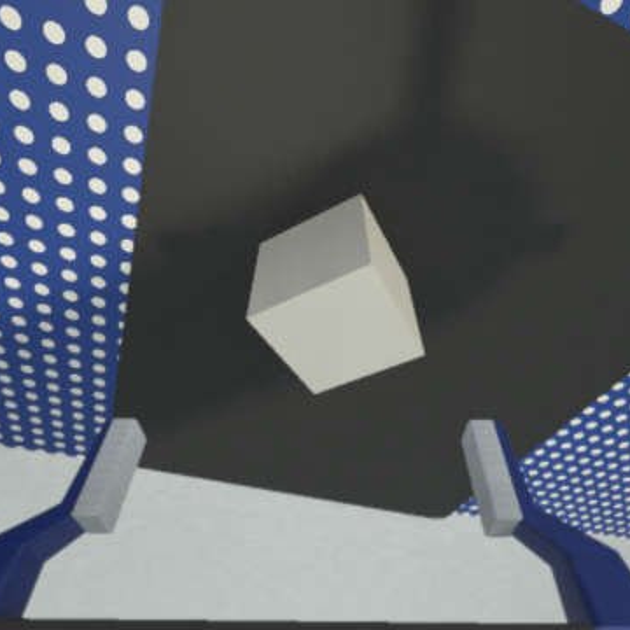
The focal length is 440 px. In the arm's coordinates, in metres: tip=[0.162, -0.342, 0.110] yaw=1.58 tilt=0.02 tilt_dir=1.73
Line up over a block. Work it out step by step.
Block: pixel (335, 298)
Spot straight below the gripper: (306, 324)
Error right in the picture: about 0.011 m
Error up in the picture: about 0.013 m
Picture right, in the arm's axes = (cos(yaw), sin(yaw)) = (cos(1.58), sin(1.58)) = (-0.009, 1.000)
Picture up, in the arm's axes = (-sin(yaw), cos(yaw)) = (-1.000, -0.009)
Move = error right * picture right + error up * picture up = 0.011 * (-0.009, 1.000) + 0.013 * (-1.000, -0.009) = (-0.013, 0.011) m
Target = tip + move = (0.162, -0.342) + (-0.013, 0.011) = (0.149, -0.331) m
Length of the move = sqrt((-0.013)^2 + 0.011^2) = 0.017 m
Lined up to begin with (within 0.02 m)? 0.017 < 0.02, so yes
